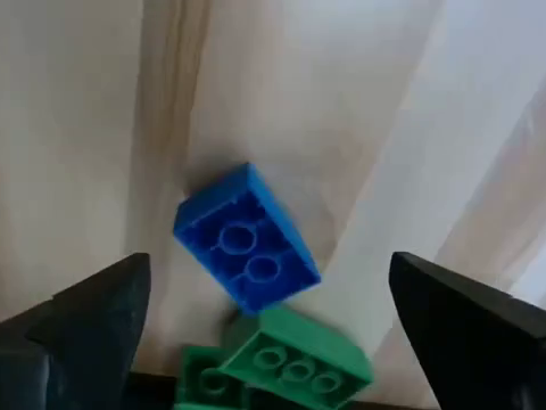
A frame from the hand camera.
Question: Treating the image as a 2D array with row 0 at the bottom, is the green block at x=291, y=362 in a lower-numbered row than the blue block at x=246, y=237?
Answer: yes

Question: If the picture were mirrored top-to-bottom, would the blue block at x=246, y=237 then sit nearer the bottom edge than the green block at x=291, y=362?
Answer: yes

